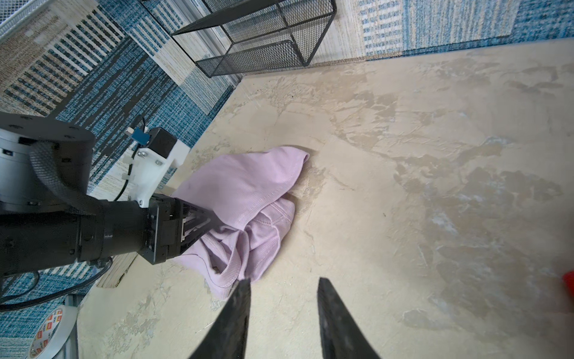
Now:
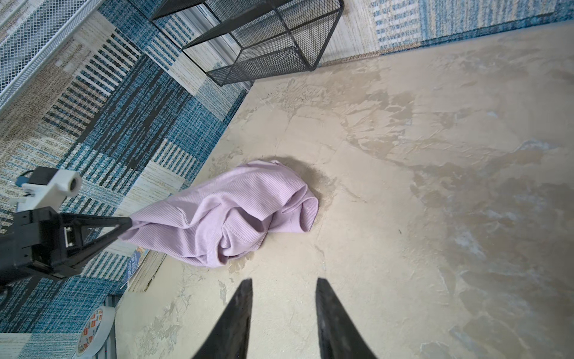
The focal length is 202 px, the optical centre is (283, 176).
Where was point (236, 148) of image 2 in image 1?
[223, 140]
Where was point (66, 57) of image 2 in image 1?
[39, 27]
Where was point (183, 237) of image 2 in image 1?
hidden
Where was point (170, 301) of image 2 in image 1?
[146, 295]
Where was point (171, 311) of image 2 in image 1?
[147, 305]
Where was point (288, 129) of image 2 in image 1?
[277, 124]
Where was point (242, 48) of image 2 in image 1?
[233, 43]
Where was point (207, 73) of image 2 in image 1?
[196, 62]
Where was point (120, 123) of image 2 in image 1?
[97, 105]
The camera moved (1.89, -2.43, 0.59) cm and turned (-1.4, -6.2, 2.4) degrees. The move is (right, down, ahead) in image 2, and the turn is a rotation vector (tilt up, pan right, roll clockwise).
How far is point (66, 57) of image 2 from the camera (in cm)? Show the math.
Same point in image 1: (39, 27)
Lens distortion: small, but non-square pixels can throw off triangulation
Estimated depth ≈ 42.4 cm
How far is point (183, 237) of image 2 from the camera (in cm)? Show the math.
Same point in image 1: hidden, so can't triangulate
Estimated depth ≈ 32.9 cm
